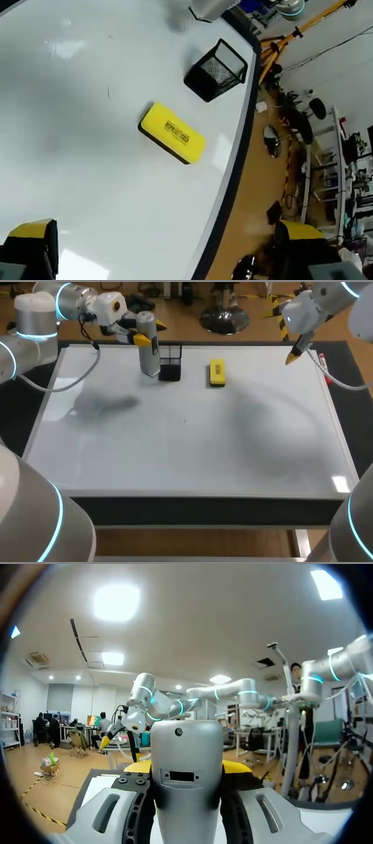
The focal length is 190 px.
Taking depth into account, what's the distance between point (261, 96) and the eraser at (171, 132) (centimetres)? The distance from point (261, 96) to the eraser at (171, 132) is 217.3 centimeters.
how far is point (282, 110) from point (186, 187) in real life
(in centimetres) Between point (186, 187) and point (282, 110), the distance is 248.8 centimeters.
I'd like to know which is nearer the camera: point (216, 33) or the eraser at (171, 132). Between point (216, 33) and the eraser at (171, 132), the one that comes first in depth is the eraser at (171, 132).
